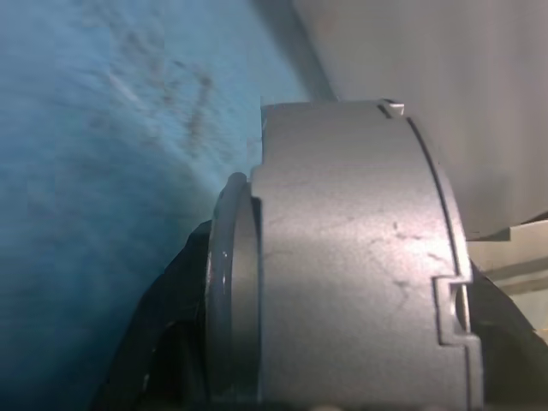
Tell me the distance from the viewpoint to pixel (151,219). Close to 12.2 cm.
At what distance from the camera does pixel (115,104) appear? That's 12.6 cm.
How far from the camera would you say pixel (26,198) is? 8.7 cm, roughly.
